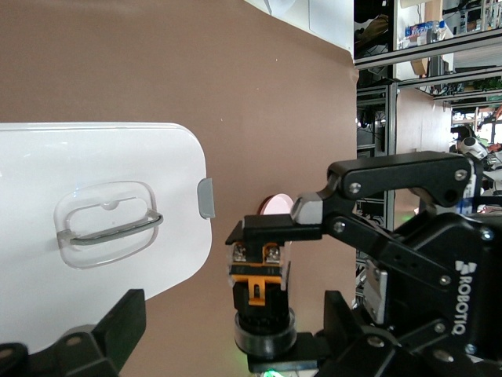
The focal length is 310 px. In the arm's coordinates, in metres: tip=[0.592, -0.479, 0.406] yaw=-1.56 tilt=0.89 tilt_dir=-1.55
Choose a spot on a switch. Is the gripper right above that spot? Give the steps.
Switch: pixel (262, 303)
Going straight down, the gripper lands at: (60, 241)
Offset right in the image ≈ 0.011 m
Offset up in the image ≈ 0.001 m
Image right, in the arm's axes = (cos(yaw), sin(yaw)) = (cos(-1.56), sin(-1.56)) = (0.011, -1.000)
Image up, in the arm's axes = (-sin(yaw), cos(yaw)) = (1.000, 0.011)
Move = offset right × image right + offset up × image up = 0.011 × (0.011, -1.000) + 0.001 × (1.000, 0.011) = (0.001, -0.011) m
Target = tip + move = (0.592, -0.479) + (0.001, -0.011) = (0.593, -0.490) m
Length of the move = √(0.001² + (-0.011)²) = 0.011 m
Lined up (within 0.02 m)? 0.011 < 0.02, so yes
